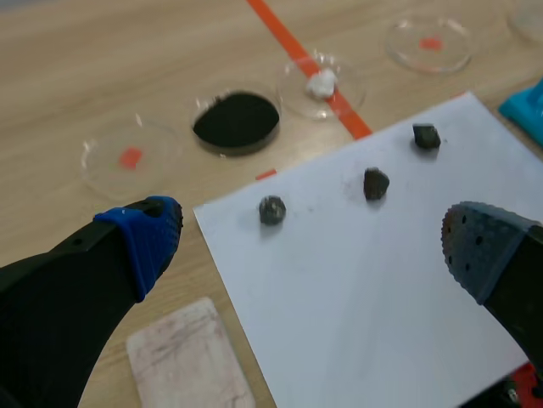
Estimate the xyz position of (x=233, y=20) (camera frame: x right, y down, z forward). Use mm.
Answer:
(-49, -228, 400)

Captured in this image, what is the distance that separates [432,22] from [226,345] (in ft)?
1.380

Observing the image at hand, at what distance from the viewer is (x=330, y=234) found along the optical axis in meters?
0.266

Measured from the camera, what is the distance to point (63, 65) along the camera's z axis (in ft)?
1.200

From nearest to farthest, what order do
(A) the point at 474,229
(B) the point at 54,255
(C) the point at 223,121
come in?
(B) the point at 54,255 → (A) the point at 474,229 → (C) the point at 223,121

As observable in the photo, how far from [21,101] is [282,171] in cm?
28.3

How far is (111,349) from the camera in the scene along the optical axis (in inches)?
8.87

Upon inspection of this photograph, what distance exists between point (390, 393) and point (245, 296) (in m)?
0.114

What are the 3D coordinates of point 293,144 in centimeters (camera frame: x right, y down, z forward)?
(1.7, -6.1, 31.0)

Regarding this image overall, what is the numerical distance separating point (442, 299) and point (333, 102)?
206mm

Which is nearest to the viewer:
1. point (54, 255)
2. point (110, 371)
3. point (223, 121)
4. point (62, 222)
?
point (54, 255)

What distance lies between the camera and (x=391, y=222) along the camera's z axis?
270 mm

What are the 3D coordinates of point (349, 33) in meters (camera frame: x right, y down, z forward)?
(0.088, -0.206, 0.386)

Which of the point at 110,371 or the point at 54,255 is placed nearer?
the point at 54,255

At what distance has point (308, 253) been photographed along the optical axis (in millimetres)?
259

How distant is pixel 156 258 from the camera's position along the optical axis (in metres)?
0.103

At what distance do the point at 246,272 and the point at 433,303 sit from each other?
138 mm

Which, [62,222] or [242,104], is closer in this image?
[62,222]

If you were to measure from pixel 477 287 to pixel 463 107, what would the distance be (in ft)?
0.978

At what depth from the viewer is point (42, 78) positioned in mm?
356

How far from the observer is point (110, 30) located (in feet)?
1.293

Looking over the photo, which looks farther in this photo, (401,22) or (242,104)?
(401,22)

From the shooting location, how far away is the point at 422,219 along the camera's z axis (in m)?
0.271
